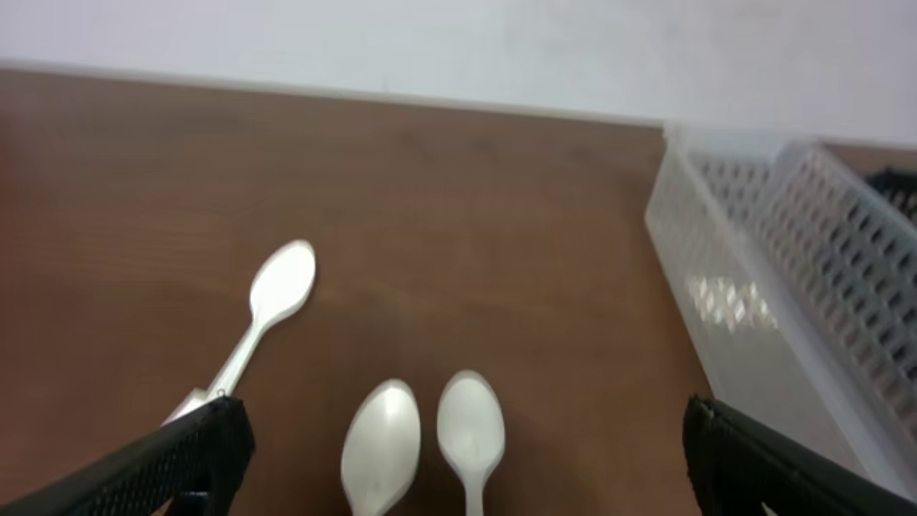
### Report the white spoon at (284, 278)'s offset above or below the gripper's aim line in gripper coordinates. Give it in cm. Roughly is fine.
Down 8 centimetres.

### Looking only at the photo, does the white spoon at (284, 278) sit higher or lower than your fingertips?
Higher.

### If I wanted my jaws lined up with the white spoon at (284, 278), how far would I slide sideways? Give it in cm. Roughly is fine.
Left 12 centimetres.

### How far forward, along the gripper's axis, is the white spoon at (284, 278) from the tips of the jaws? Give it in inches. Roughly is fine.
8 inches.

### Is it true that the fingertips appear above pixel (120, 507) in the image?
Yes.

